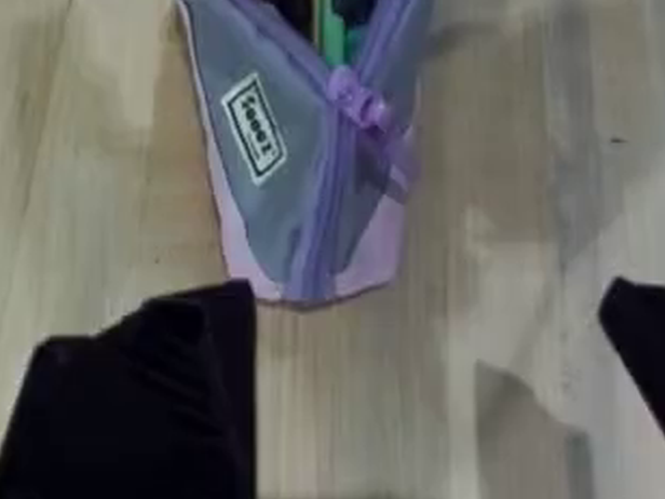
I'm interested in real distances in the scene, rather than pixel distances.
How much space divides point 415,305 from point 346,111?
0.351 ft

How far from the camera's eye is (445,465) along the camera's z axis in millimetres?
311

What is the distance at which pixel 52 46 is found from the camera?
1.187 ft

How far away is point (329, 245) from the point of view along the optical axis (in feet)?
0.934

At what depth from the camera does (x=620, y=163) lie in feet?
1.211

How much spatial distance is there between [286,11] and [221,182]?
8.3cm

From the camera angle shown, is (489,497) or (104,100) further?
(104,100)

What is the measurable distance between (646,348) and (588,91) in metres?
0.219

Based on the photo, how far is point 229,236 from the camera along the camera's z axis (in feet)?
1.034

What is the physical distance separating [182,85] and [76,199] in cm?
7.4

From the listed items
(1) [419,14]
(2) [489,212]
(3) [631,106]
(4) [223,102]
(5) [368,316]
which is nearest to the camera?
(1) [419,14]

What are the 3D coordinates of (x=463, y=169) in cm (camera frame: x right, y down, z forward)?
(5.8, -3.6, 36.0)

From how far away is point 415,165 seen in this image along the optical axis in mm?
358

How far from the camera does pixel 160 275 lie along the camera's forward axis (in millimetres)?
327

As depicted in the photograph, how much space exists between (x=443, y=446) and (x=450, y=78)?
0.169 meters

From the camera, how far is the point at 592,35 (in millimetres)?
393

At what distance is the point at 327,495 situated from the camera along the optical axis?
0.302m

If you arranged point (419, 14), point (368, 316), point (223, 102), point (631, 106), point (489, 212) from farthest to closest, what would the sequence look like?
point (631, 106) → point (489, 212) → point (368, 316) → point (223, 102) → point (419, 14)

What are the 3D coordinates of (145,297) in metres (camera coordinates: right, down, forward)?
(-0.078, 0.020, 0.322)

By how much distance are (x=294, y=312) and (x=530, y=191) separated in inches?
4.70

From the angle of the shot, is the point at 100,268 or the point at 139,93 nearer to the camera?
the point at 100,268

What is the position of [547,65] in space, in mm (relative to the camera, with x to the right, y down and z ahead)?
(101, -87, 385)

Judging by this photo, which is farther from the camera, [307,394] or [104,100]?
[104,100]
